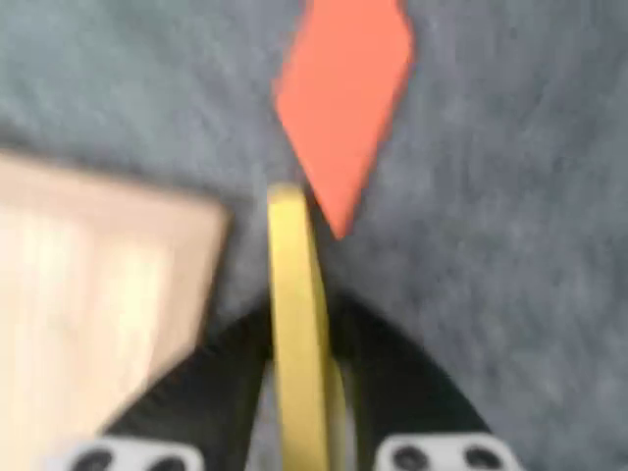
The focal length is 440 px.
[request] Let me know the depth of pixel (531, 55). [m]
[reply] 0.109 metres
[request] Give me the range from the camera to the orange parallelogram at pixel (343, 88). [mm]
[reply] 110 millimetres
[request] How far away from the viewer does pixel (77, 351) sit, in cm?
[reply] 12.7 centimetres
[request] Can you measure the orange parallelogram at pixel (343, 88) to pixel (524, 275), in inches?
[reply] 2.7 inches
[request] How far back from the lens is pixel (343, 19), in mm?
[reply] 106 millimetres
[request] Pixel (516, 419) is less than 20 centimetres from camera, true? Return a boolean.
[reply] true
